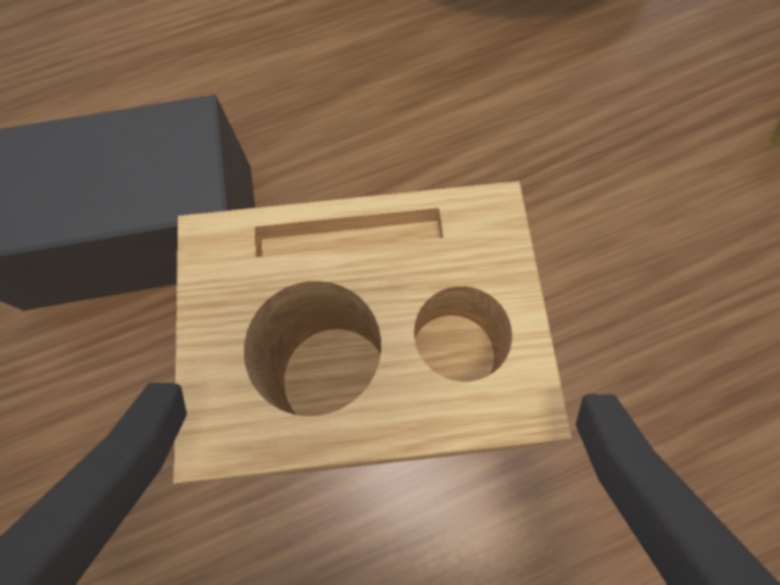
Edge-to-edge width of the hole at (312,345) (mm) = 39
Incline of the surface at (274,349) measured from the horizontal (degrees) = 90
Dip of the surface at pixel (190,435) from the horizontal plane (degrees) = 0
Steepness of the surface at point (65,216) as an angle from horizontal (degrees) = 0
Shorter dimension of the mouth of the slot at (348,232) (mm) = 10
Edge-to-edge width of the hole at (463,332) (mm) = 28
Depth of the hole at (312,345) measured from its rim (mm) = 57
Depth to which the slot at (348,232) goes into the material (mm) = 9
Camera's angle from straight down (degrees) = 18
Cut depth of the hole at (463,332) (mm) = 31
